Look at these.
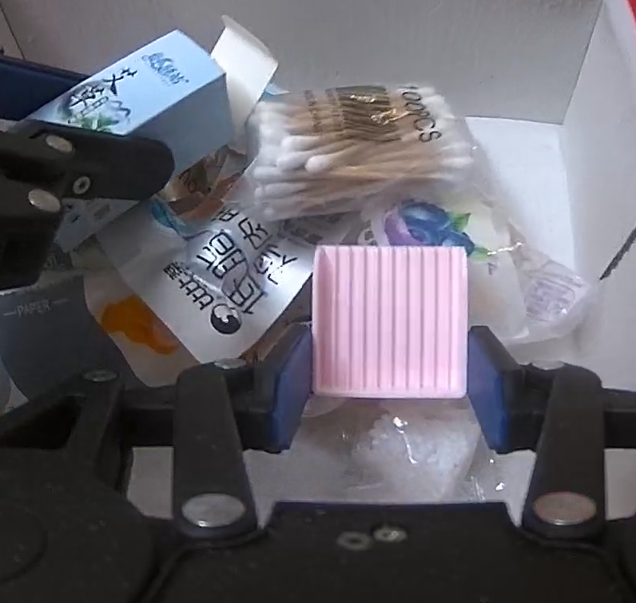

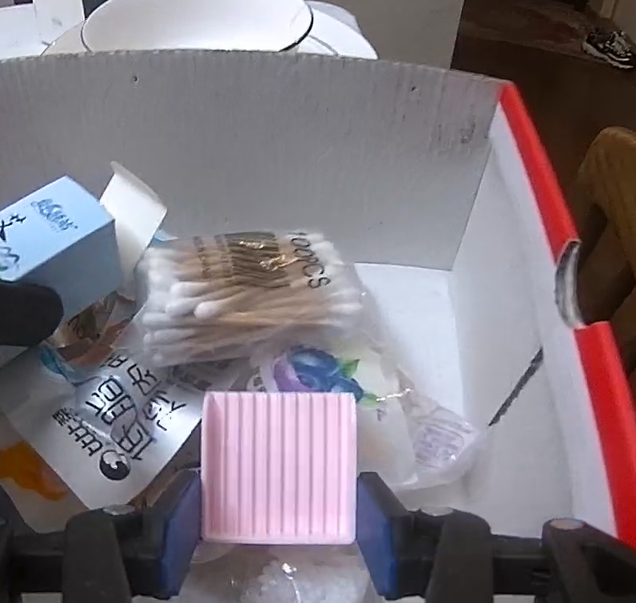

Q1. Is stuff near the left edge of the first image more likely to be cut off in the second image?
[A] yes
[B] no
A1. A

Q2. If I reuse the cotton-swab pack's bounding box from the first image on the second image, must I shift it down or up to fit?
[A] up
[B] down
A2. B

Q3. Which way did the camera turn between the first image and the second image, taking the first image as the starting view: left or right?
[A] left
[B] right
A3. B

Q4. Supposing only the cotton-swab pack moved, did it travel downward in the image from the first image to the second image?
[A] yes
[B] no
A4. A

